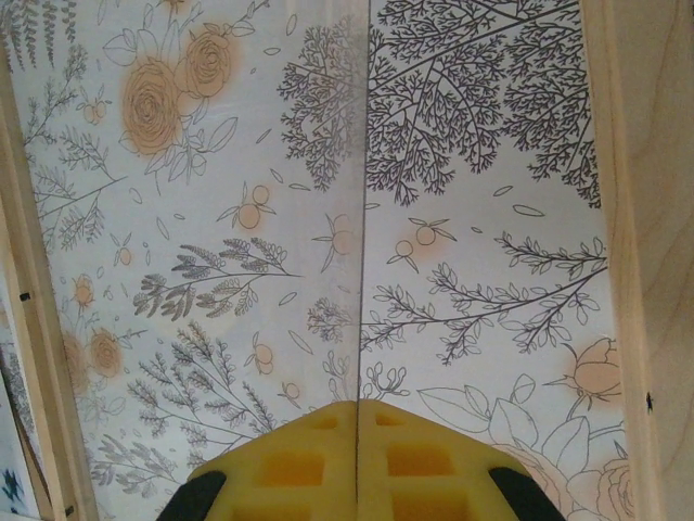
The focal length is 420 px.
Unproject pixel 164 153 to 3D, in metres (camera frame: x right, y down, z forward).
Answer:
(-0.087, -0.050, 0.198)

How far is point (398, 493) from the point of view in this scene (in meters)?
0.06

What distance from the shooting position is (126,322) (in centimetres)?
22.9

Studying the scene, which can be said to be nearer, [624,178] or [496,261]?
[624,178]

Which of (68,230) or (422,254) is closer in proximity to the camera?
(422,254)

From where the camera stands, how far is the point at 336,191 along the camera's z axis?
0.516 ft

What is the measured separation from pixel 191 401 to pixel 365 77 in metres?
0.17

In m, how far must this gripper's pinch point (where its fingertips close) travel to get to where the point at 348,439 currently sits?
0.02

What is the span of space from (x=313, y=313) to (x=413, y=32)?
10.7cm

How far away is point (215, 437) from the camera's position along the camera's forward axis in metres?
0.21

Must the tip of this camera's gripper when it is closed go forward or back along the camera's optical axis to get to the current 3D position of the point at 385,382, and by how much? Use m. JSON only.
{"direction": "forward", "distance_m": 0.065}

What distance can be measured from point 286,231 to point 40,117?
7.25 inches

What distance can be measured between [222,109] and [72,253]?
0.14 metres

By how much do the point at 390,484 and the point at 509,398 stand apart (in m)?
0.09

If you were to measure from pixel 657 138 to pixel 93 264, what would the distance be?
261 mm

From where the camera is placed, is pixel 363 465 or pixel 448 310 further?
pixel 448 310

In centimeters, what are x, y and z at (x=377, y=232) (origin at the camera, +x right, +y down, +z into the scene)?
(1.0, -1.0, 15.2)

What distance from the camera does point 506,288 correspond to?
0.13 m

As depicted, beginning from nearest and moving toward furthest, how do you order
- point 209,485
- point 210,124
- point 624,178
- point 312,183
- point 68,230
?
point 209,485 → point 624,178 → point 312,183 → point 210,124 → point 68,230

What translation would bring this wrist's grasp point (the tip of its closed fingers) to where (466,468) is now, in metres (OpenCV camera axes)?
(0.016, -0.004, -0.030)

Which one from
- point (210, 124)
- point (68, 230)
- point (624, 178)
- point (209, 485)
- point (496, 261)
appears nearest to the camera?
point (209, 485)

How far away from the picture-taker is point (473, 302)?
0.14 metres

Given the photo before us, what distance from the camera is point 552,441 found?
0.13 metres

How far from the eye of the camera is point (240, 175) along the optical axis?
17.8cm

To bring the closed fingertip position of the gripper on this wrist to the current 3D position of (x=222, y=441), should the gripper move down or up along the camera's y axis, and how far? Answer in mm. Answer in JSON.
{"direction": "down", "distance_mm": 53}

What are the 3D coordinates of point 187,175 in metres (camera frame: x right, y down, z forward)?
(-0.075, -0.039, 0.193)

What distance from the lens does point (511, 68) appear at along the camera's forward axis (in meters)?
0.12
